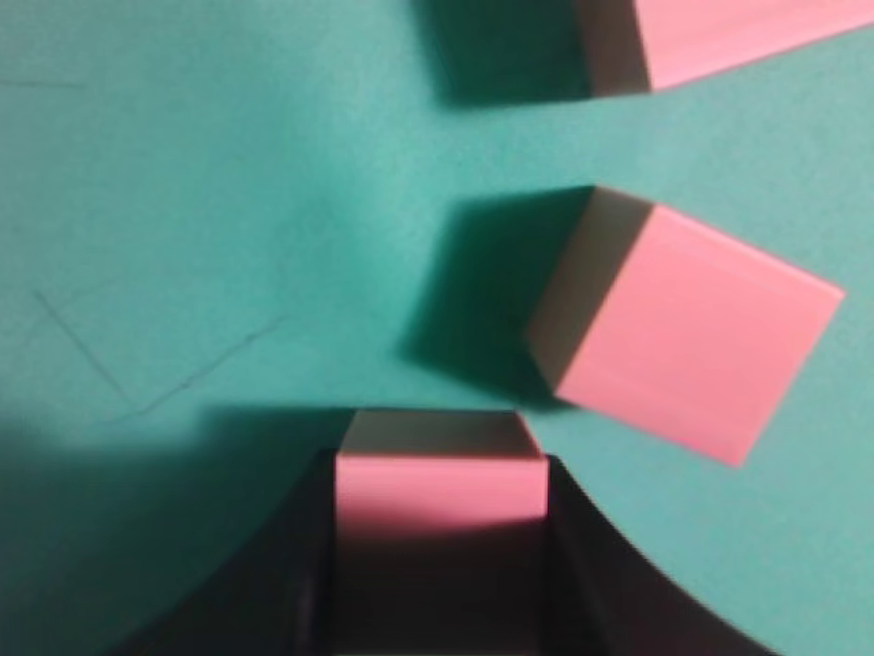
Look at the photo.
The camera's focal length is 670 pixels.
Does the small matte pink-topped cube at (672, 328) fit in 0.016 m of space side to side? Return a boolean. False
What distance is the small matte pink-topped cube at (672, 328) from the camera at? It's roughly 0.092 m from the lens.
